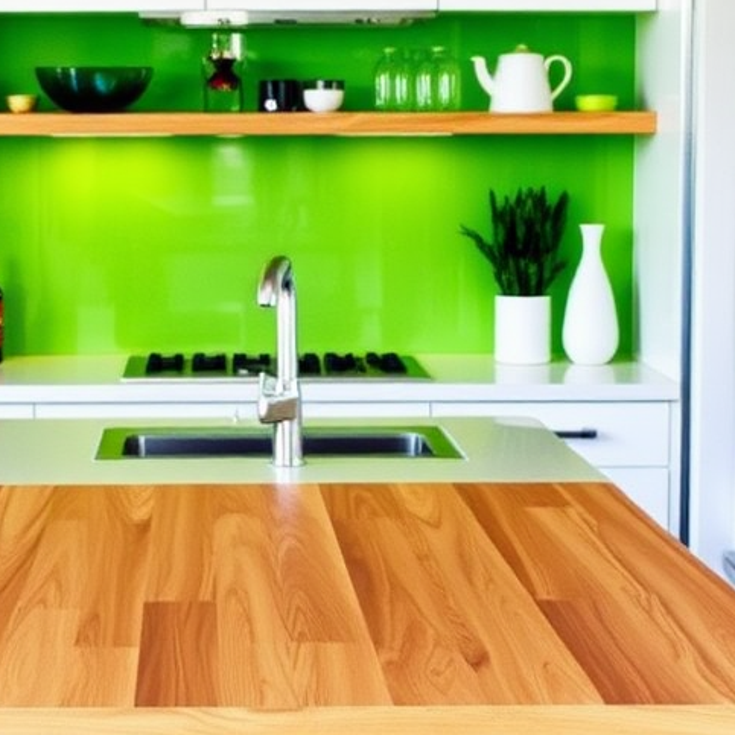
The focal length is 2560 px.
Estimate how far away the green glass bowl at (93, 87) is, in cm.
593.0
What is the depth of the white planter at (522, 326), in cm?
601.6
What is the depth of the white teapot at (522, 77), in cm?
590.6
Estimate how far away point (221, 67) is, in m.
6.09
